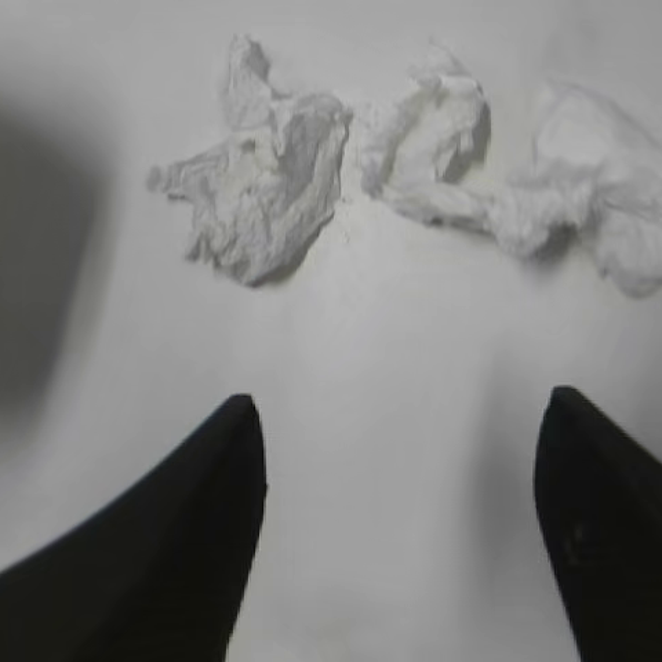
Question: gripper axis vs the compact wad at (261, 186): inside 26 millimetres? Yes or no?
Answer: no

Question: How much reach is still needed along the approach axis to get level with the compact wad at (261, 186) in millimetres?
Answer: 159 millimetres

